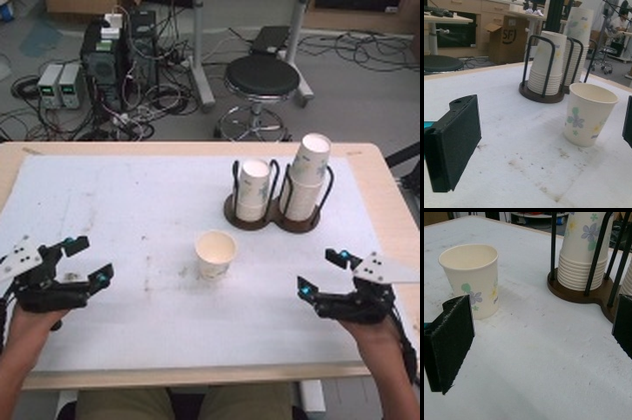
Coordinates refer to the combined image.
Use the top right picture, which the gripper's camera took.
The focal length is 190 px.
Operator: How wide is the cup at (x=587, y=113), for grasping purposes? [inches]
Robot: 2.3 inches.
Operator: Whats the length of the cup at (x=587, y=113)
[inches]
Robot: 3.8 inches.
